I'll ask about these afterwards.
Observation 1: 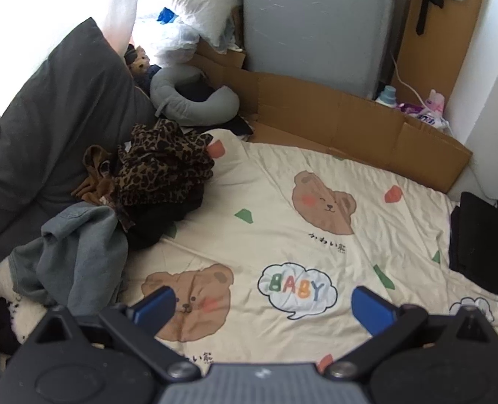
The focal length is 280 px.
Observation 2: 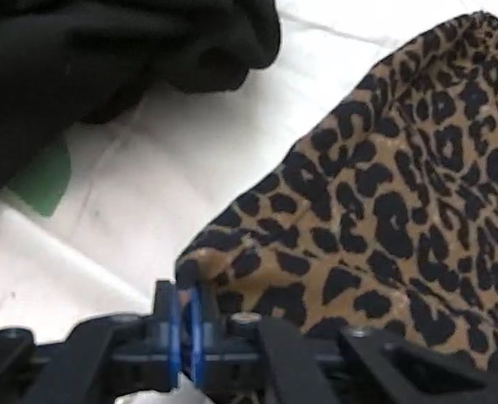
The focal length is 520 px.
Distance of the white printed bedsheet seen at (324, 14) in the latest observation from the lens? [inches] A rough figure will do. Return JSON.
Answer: {"answer_in": 13}
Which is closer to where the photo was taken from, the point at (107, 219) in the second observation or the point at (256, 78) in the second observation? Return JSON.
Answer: {"answer": "point at (107, 219) in the second observation"}
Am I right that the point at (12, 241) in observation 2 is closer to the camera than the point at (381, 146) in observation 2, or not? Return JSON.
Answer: {"answer": true}
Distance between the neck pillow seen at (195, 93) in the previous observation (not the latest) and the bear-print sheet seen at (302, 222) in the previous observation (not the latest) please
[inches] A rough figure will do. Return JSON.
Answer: {"answer_in": 22}
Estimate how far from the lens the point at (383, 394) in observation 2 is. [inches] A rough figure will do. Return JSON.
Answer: {"answer_in": 3}
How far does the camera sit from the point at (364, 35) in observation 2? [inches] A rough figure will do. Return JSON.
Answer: {"answer_in": 13}
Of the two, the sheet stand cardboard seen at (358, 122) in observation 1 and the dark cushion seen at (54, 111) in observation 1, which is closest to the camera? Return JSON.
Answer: {"answer": "dark cushion"}
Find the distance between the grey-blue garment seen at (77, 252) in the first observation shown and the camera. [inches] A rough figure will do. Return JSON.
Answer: {"answer_in": 20}
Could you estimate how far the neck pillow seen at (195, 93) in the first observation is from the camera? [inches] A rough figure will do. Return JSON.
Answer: {"answer_in": 34}
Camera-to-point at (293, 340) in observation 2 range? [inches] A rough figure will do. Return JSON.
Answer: {"answer_in": 4}
